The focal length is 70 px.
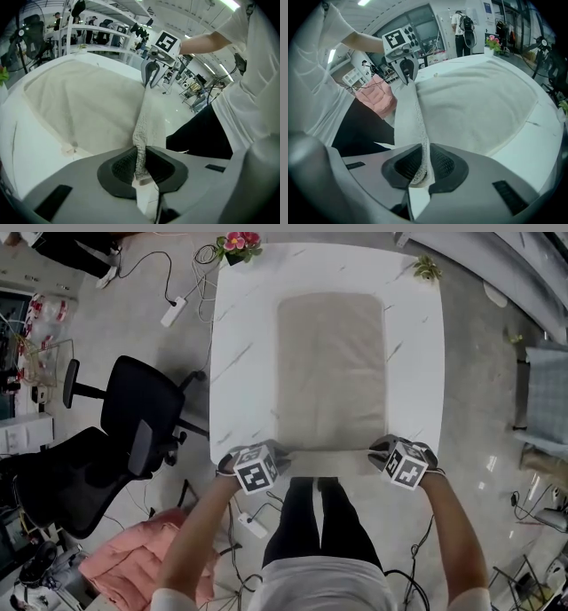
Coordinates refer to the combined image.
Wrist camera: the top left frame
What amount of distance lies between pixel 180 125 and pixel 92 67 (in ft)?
5.952

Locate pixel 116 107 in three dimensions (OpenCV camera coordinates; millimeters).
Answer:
(-62, -11, 176)

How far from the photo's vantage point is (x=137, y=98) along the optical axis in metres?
0.233

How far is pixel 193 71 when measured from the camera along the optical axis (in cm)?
367.1

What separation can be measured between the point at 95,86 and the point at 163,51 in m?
0.244

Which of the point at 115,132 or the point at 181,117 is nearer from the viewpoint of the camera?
the point at 115,132

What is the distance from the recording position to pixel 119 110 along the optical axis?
0.175 meters

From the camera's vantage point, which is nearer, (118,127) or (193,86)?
(118,127)

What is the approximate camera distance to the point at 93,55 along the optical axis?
13.52 inches

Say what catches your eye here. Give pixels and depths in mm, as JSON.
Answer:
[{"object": "beige towel", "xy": [85, 109], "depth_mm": 138}]

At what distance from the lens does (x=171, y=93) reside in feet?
7.806

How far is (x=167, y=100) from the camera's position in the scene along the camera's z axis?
191.1 cm

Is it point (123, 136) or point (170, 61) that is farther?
point (170, 61)

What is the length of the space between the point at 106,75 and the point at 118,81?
62 millimetres

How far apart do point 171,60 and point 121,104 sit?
21.9 centimetres

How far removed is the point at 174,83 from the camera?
329.9 cm

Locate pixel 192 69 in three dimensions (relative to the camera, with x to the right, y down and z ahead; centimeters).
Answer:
(356.6, -292.6, 367.7)

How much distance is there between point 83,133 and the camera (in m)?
0.108
